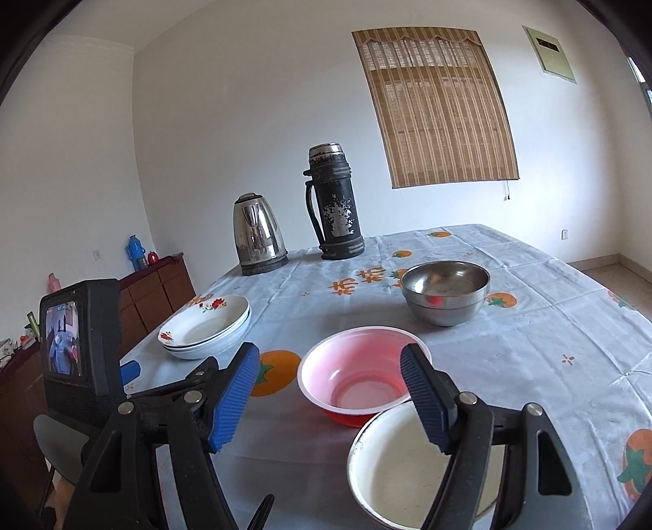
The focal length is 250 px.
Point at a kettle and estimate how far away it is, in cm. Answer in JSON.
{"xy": [256, 232], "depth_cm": 73.1}
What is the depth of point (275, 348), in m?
0.35
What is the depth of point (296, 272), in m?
0.68
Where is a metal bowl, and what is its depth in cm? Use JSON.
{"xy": [458, 280], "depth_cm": 33.9}
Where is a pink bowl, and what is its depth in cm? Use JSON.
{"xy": [349, 374], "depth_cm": 25.7}
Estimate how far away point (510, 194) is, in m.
1.64
